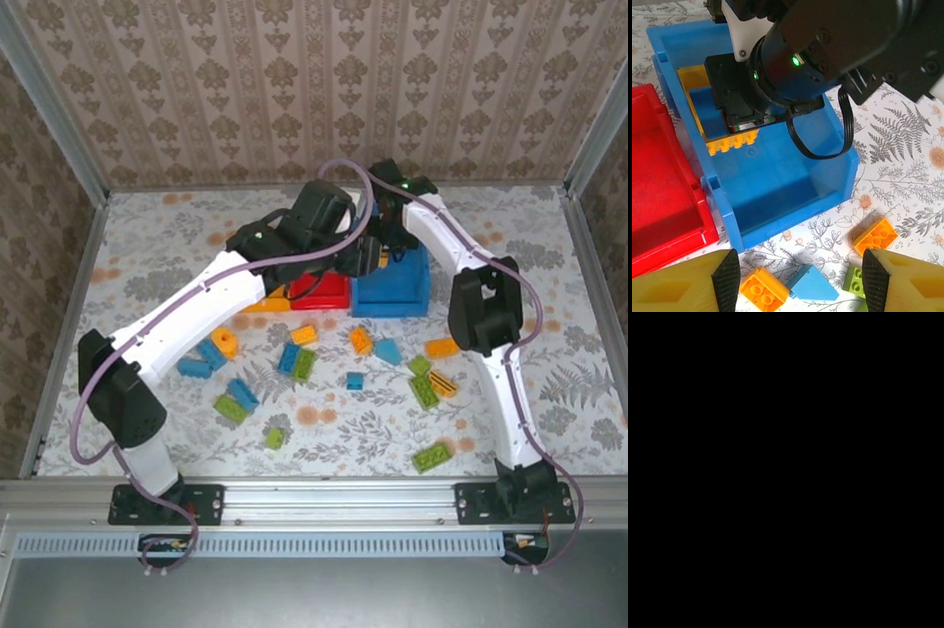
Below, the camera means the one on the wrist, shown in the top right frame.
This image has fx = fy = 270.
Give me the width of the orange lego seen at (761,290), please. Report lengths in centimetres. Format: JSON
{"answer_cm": 5.0}
